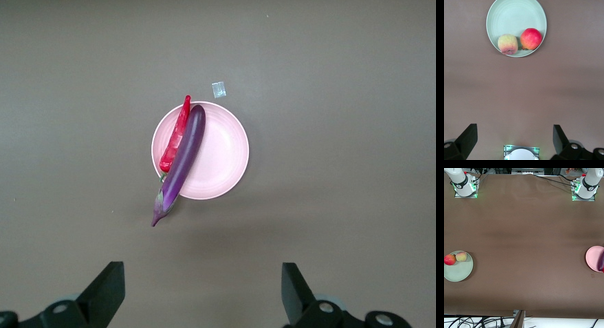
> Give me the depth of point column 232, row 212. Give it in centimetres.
57.0 cm.
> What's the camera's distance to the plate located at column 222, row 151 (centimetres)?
55.0 cm.
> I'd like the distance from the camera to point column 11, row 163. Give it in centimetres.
58.4 cm.
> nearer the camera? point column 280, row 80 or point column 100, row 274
Point column 100, row 274.
